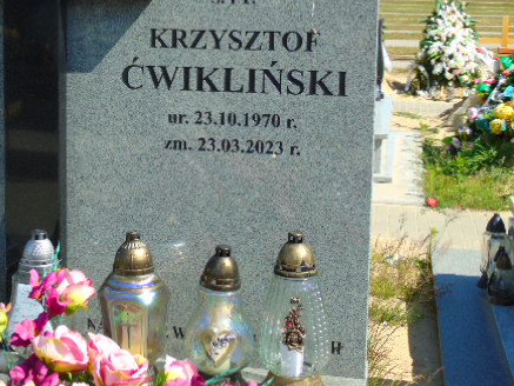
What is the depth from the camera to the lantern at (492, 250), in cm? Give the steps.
Edges: (498, 212), (484, 288)
Real size across the view ≈ 29.0 cm
Size in the image = sqrt((498 - 484)^2 + (288 - 212)^2) = 77 px
Focal length ≈ 1000 px
Depth = focal length * real size / size in the image = 1000 * 29.0 / 77 = 376.6 cm
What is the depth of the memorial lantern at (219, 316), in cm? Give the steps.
Edges: (219, 245), (219, 385)
Real size across the view ≈ 28.2 cm
Size in the image = 385 - 245 = 140 px
Depth = focal length * real size / size in the image = 1000 * 28.2 / 140 = 201.4 cm
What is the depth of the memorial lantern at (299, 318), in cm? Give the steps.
Edges: (295, 231), (294, 385)
Real size across the view ≈ 30.5 cm
Size in the image = sqrt((295 - 294)^2 + (385 - 231)^2) = 154 px
Depth = focal length * real size / size in the image = 1000 * 30.5 / 154 = 198.1 cm
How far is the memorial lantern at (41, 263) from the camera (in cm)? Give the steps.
Edges: (44, 230), (11, 333)
Real size across the view ≈ 22.2 cm
Size in the image = sqrt((44 - 11)^2 + (333 - 230)^2) = 108 px
Depth = focal length * real size / size in the image = 1000 * 22.2 / 108 = 205.6 cm
